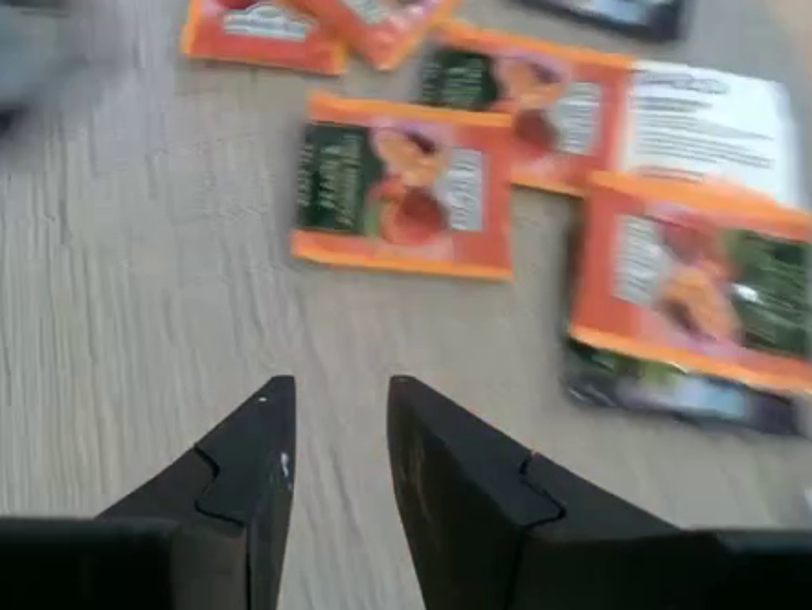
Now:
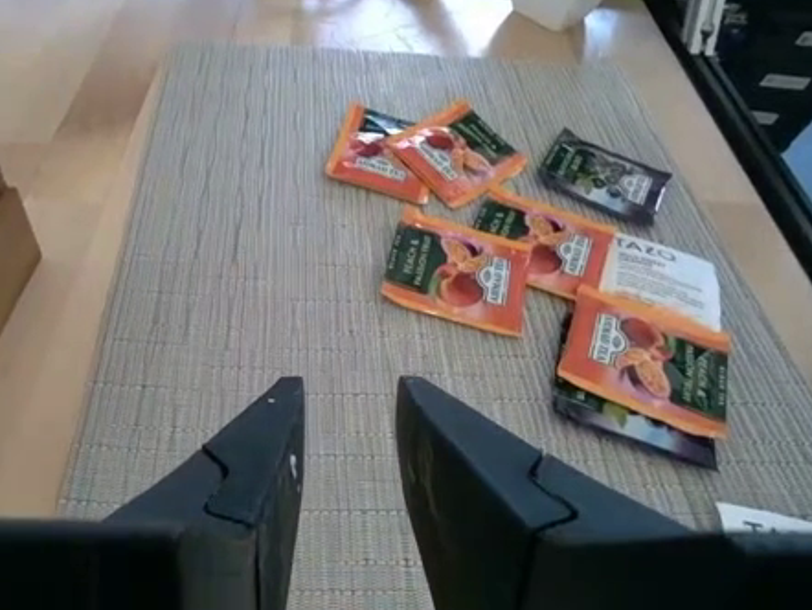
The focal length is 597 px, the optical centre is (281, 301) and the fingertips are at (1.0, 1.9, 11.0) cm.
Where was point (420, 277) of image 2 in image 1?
[350, 209]
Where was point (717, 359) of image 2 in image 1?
[796, 255]
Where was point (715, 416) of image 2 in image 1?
[799, 353]
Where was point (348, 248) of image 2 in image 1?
[235, 182]
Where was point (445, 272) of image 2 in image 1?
[387, 193]
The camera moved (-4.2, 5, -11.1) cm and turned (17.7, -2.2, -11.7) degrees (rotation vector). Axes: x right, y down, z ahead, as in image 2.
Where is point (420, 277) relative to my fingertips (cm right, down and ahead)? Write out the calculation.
Match in image 1: (350, 209)
Lens distortion: small
Without the rotation = (350, 209) rotated by (-17.7, 2.2, 11.7) degrees = (372, 412)
Disparity in y = 412 − 277 = 135 px
Pixels from centre = 412 − 301 = 111 px
Depth = (focal length × move down − pixels from centre × move ahead) / disparity = (597 × 5 − 111 × (-11.1)) / 135 = (2985 − (-1232.1)) / 135 = 4217.1 / 135 = 31.2 cm
Right of the camera = (x − centre x) × depth / focal length = (420 − 281) × 31.2 / 597 = 7.3 cm
Down from the camera = (y − centre y) × depth / focal length = (277 − 301) × 31.2 / 597 = -1.3 cm
From the fingertips = (right, down, depth) − fingertips = (7.3, -1.3, 31.2) − (1.0, 1.9, 11.0) = (6.3, -3.2, 20.2) cm
Is that point where the fingertips would close? no
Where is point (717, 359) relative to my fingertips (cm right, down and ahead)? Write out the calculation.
Match in image 1: (796, 255)
Lens distortion: small
Without the rotation = (796, 255) rotated by (-17.7, 2.2, 11.7) degrees = (846, 562)
Disparity in y = 562 − 359 = 203 px
Pixels from centre = 562 − 301 = 261 px
Depth = (focal length × move down − pixels from centre × move ahead) / disparity = (597 × 5 − 261 × (-11.1)) / 203 = (2985 − (-2897.1)) / 203 = 5882.1 / 203 = 29.0 cm
Right of the camera ≈ 21.5 cm
Down from the camera ≈ 2.9 cm
From the fingertips = (right, down, depth) − fingertips = (21.5, 2.9, 29.0) − (1.0, 1.9, 11.0) = (20.5, 1.0, 18.0) cm
Is that point where the fingertips would close? no
